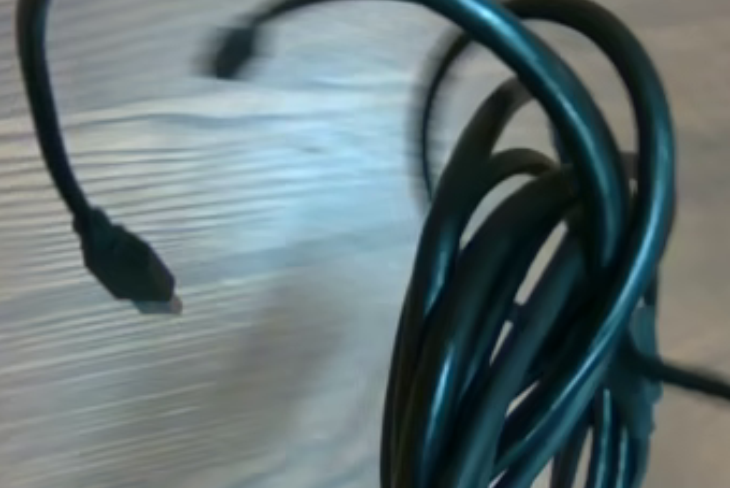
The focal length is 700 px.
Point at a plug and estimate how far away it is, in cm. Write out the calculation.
Position in the image: (129, 269)
Endpoints: (78, 218), (172, 312)
Size in pixels = √((172 - 78)² + (312 - 218)²) = 133 px
True size ≈ 5.6 cm
Depth = focal length × true size / size in pixels = 700 × 5.6 / 133 = 29.5 cm
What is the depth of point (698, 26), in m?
0.371
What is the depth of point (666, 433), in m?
0.368
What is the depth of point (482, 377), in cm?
8.7
